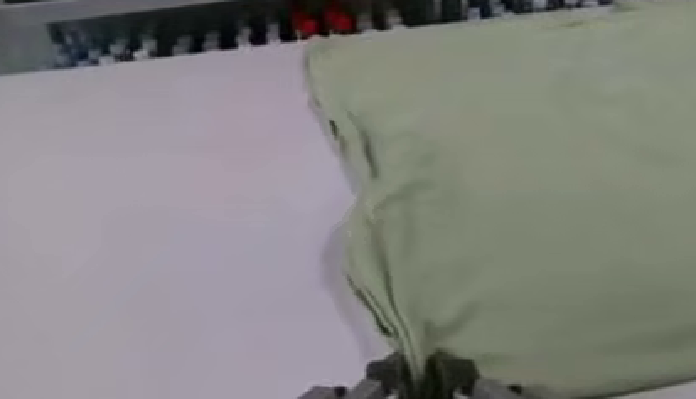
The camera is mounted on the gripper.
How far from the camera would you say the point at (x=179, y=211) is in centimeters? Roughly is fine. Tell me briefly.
From the viewpoint of this photo, the point at (x=179, y=211) is 36 centimeters away.
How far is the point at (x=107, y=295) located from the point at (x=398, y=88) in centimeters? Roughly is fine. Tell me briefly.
The real-world distance between the point at (x=107, y=295) and the point at (x=398, y=88) is approximately 28 centimeters.
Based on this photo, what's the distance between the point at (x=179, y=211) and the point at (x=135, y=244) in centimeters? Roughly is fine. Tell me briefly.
Straight-line distance, the point at (x=179, y=211) to the point at (x=135, y=244): 4 centimeters.
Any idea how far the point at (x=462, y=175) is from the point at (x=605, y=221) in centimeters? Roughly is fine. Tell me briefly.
Taking depth into account, the point at (x=462, y=175) and the point at (x=605, y=221) are 9 centimeters apart.
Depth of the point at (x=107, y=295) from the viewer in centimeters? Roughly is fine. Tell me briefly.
The range from the camera to the point at (x=107, y=295) is 30 centimeters.
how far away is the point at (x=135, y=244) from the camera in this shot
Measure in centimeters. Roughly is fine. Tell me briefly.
Relative to the camera, the point at (x=135, y=244) sits at a depth of 34 centimeters.
